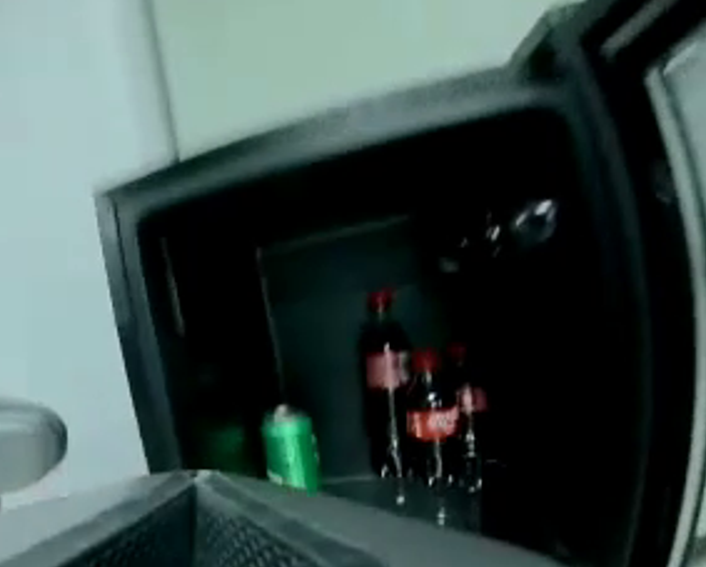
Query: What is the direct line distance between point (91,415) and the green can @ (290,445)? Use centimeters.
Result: About 63.0 centimeters.
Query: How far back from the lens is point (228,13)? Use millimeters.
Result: About 901 millimeters.
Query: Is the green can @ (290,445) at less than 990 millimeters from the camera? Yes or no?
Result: Yes.
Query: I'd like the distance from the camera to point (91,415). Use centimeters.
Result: About 72.4 centimeters.
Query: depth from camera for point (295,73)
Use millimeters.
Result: About 934 millimeters.
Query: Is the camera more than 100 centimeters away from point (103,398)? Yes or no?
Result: No.
